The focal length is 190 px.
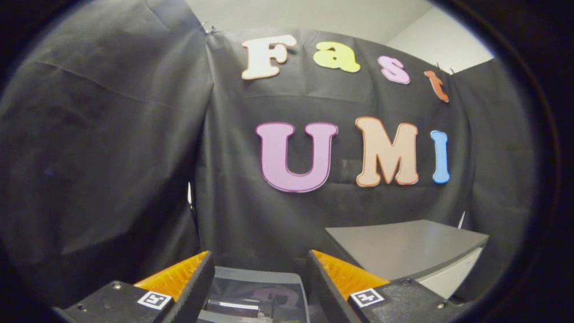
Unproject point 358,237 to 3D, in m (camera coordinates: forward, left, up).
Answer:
(0.372, -0.166, -0.190)

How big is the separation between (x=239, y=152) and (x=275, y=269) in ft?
1.911

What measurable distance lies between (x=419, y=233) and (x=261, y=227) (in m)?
0.562

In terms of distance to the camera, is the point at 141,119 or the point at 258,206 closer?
the point at 141,119

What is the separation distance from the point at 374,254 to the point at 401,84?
896mm

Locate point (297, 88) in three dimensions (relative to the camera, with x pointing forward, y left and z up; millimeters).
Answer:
(720, -49, 346)

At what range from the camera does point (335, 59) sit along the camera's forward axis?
29.62 inches

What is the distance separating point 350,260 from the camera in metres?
0.267

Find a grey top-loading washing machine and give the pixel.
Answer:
(252, 320)

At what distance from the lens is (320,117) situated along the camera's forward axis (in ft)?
2.289

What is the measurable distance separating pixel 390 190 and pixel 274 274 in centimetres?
56.4

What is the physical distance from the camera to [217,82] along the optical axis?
706mm

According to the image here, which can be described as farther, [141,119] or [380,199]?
[380,199]

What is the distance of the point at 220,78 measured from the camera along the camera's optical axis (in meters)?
0.713

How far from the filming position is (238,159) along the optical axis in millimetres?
720

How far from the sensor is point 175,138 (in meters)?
0.493

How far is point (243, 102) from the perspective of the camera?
0.729m

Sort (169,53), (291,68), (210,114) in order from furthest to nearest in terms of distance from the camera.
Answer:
(291,68) > (210,114) > (169,53)
